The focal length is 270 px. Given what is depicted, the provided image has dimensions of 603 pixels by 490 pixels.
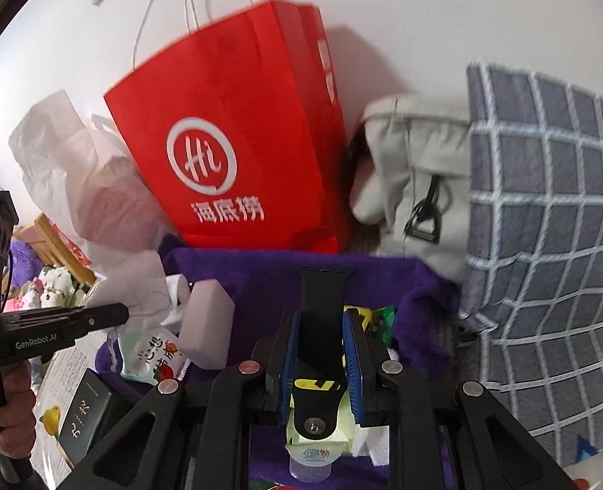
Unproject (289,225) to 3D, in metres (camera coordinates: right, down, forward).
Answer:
(-0.012, -0.019, 0.270)

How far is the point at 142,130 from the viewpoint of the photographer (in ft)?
0.764

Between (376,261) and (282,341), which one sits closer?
(282,341)

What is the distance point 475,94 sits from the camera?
0.375ft

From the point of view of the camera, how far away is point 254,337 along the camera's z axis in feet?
0.849

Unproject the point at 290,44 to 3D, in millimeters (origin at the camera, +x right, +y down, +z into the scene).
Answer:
(-11, -150, 159)

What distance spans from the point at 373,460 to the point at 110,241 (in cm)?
38.8

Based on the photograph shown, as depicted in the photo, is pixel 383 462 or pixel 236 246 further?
pixel 236 246

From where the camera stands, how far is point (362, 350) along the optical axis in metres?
0.086

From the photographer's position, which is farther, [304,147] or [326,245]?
[326,245]

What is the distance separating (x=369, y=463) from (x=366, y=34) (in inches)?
15.14

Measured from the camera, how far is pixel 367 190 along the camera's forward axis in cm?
25.1

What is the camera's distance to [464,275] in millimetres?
162

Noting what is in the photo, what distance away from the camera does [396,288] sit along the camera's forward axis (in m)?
0.232

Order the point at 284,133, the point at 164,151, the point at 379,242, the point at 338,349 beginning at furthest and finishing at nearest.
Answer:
the point at 379,242, the point at 164,151, the point at 284,133, the point at 338,349

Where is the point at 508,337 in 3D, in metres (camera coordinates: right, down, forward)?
(0.172, 0.078, 0.165)

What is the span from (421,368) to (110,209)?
0.402m

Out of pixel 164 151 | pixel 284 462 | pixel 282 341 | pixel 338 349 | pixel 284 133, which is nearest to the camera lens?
pixel 282 341

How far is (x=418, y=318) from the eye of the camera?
0.185 m

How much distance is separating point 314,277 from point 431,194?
5.40 inches

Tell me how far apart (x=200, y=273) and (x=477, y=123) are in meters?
0.337

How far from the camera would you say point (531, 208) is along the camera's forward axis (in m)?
0.117

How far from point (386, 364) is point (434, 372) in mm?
122
